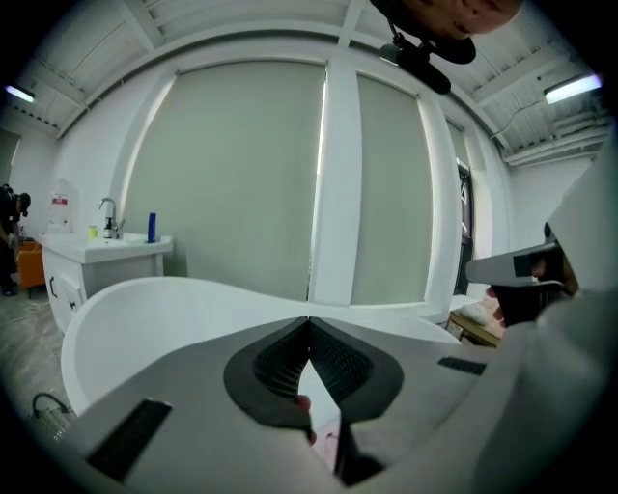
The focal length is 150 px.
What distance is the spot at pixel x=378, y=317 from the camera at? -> About 749 mm.
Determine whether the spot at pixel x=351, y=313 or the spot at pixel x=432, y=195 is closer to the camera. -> Going with the spot at pixel x=351, y=313.
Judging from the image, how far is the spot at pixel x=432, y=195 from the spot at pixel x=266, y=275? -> Somewhere around 1445 mm.
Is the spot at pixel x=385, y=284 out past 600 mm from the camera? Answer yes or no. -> yes
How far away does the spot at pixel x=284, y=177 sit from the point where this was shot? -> Maybe 843 mm.
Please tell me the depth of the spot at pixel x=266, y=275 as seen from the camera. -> It's about 853 mm away.
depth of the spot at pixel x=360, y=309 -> Somewhere near 749 mm.
